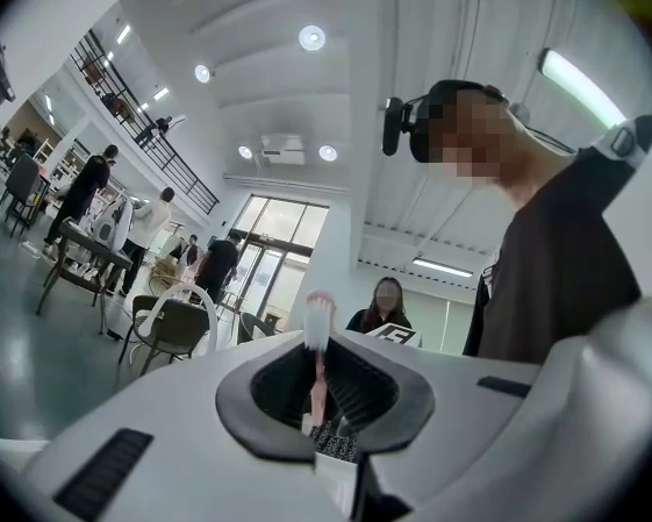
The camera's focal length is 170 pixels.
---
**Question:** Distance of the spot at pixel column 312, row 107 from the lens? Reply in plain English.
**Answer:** The distance from the camera to the spot at pixel column 312, row 107 is 360 centimeters.

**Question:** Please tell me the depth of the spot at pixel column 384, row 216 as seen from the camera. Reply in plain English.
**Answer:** The spot at pixel column 384, row 216 is at a depth of 263 centimeters.

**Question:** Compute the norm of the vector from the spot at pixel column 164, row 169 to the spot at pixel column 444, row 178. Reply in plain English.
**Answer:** distance from the spot at pixel column 164, row 169 to the spot at pixel column 444, row 178 is roughly 660 centimeters

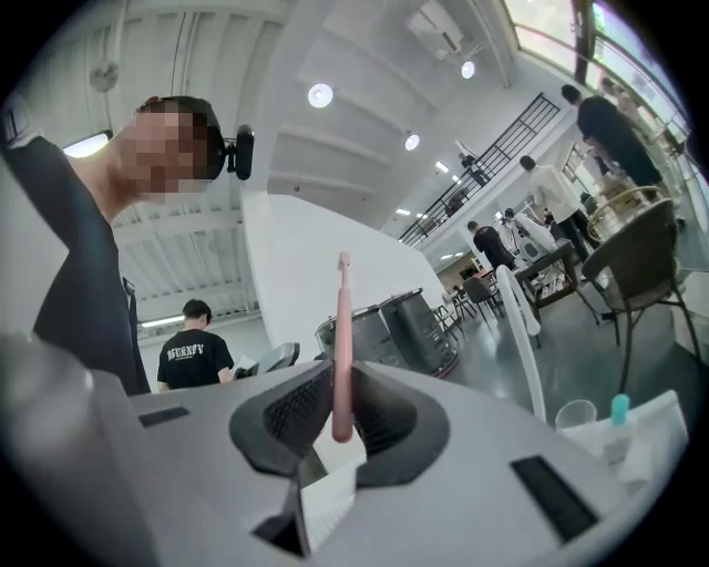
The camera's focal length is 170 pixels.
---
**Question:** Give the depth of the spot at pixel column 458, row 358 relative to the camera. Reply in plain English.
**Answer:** From where the picture was taken, the spot at pixel column 458, row 358 is about 168 centimeters away.

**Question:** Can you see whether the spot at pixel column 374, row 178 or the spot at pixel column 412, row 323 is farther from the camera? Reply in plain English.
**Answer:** Between the spot at pixel column 374, row 178 and the spot at pixel column 412, row 323, the more distant from the lens is the spot at pixel column 374, row 178.

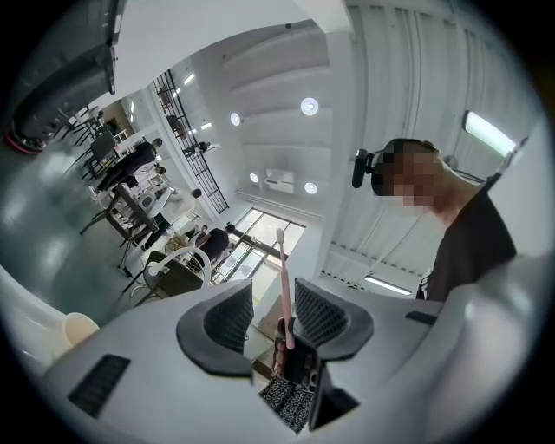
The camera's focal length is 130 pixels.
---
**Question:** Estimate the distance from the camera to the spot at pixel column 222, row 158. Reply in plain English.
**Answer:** The depth of the spot at pixel column 222, row 158 is 596 centimeters.

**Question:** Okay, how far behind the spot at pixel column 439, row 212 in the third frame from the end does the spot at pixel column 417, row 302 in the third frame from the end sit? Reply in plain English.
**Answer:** The range offset of the spot at pixel column 417, row 302 in the third frame from the end beyond the spot at pixel column 439, row 212 in the third frame from the end is 223 centimeters.

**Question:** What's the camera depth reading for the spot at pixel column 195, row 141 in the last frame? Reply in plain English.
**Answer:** The camera is separated from the spot at pixel column 195, row 141 in the last frame by 460 centimeters.

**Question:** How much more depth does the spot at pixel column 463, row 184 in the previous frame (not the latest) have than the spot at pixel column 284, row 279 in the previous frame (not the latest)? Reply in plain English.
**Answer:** Along the viewing axis, the spot at pixel column 463, row 184 in the previous frame (not the latest) lies beyond the spot at pixel column 284, row 279 in the previous frame (not the latest) by 324 centimeters.

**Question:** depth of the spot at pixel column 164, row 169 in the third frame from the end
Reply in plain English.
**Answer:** Relative to the camera, the spot at pixel column 164, row 169 in the third frame from the end sits at a depth of 354 centimeters.

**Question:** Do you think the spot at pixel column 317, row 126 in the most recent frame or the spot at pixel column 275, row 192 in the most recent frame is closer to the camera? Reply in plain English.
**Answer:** Of the two, the spot at pixel column 317, row 126 in the most recent frame and the spot at pixel column 275, row 192 in the most recent frame, the one nearest the camera is the spot at pixel column 317, row 126 in the most recent frame.

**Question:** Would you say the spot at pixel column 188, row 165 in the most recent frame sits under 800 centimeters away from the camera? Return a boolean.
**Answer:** true

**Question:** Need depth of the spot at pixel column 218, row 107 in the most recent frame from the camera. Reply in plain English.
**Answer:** The estimated depth of the spot at pixel column 218, row 107 in the most recent frame from the camera is 457 centimeters.

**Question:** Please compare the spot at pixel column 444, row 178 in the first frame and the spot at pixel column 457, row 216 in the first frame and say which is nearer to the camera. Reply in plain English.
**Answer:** For the spot at pixel column 444, row 178 in the first frame versus the spot at pixel column 457, row 216 in the first frame, closer to the camera is the spot at pixel column 444, row 178 in the first frame.

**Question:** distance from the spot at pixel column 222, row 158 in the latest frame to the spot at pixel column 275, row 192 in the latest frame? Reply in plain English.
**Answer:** The spot at pixel column 275, row 192 in the latest frame lies at a distance from the spot at pixel column 222, row 158 in the latest frame of about 320 centimeters.

